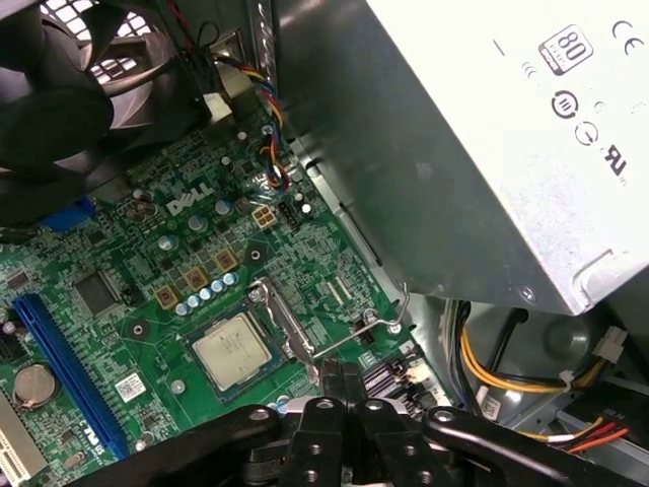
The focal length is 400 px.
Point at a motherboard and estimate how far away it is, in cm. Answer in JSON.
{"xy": [140, 334], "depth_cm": 21.8}
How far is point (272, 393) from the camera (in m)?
0.222
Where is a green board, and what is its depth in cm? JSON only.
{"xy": [311, 261], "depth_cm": 22.8}
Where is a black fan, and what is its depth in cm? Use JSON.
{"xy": [71, 129], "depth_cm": 12.9}
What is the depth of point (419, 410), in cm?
21.8
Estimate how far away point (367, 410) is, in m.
0.114
